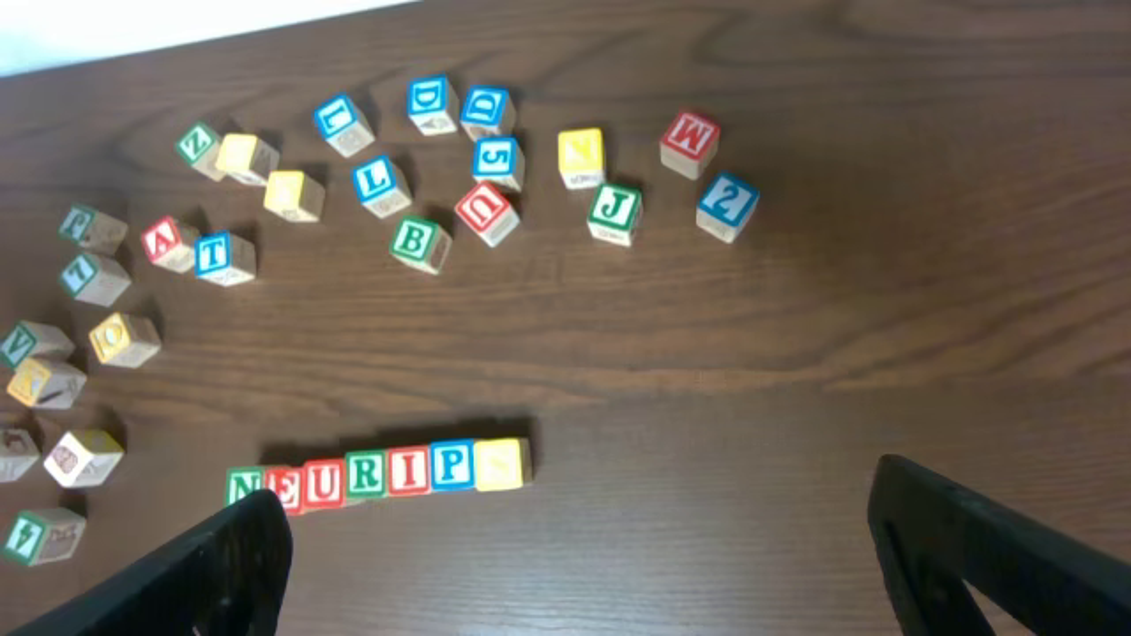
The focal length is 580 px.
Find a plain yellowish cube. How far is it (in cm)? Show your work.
Position in the image: (578, 142)
Edges: (581, 129), (581, 188)
Size in pixels = 188 - 129 = 59 px
Real size: about 4.0 cm
Distance from the camera = focal length * real size / size in pixels = 580 * 4.0 / 59 = 39.3 cm
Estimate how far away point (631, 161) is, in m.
0.421
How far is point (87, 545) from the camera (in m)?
0.437
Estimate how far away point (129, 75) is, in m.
0.535
